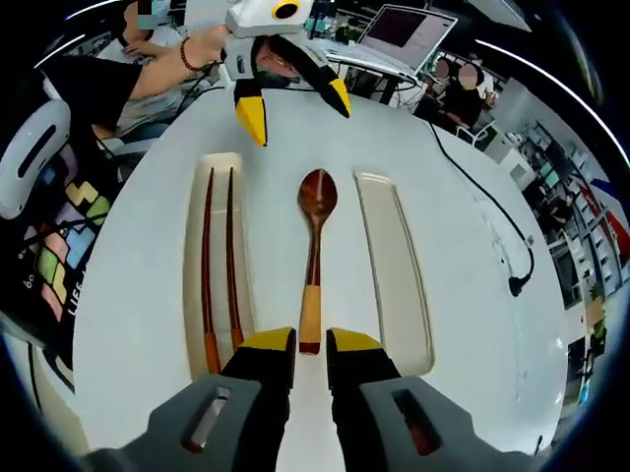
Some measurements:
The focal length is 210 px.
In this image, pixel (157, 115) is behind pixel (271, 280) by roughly 37 cm.
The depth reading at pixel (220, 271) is 15 cm.
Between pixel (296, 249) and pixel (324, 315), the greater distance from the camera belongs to pixel (296, 249).
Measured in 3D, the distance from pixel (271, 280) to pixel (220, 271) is 4 cm.
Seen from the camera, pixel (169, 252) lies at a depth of 15 cm.
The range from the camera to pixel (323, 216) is 20 cm.
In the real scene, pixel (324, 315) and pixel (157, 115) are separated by 89 cm, point to point.
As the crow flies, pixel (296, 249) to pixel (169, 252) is 12 cm.
